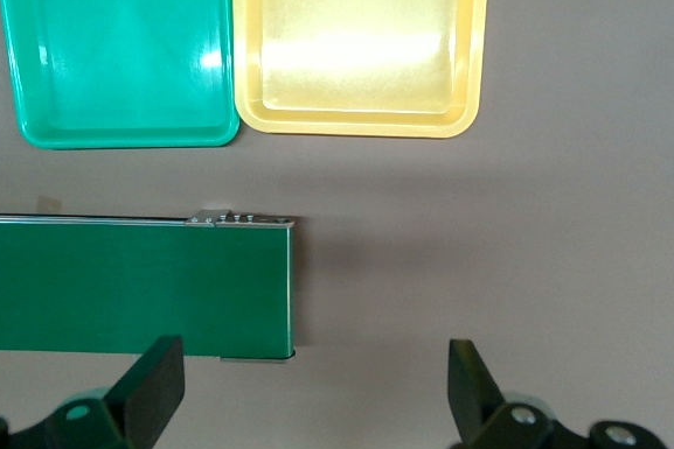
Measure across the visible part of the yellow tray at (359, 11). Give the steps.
Real size ≈ 26.4 cm
Opposite edges: (235, 21), (485, 21)
Apparent size = 485 - 235 = 250 px
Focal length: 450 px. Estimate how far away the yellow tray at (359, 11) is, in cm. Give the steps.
Distance = focal length · real size / apparent size = 450 · 26.4 / 250 = 47.5 cm
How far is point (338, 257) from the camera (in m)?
0.550
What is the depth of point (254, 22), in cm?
49.3
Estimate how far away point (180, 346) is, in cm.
15.0
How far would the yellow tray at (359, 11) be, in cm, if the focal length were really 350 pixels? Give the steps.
Distance = focal length · real size / apparent size = 350 · 26.4 / 250 = 37.0 cm
